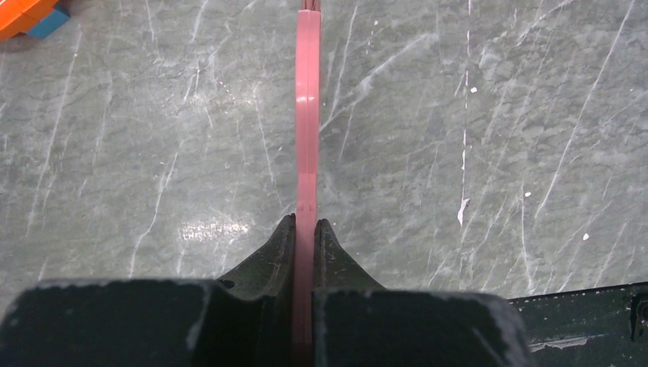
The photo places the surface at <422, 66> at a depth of 34 centimetres.
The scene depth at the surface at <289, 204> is 35 centimetres.
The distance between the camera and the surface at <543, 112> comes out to 37 centimetres.
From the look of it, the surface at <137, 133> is 31 centimetres from the camera.
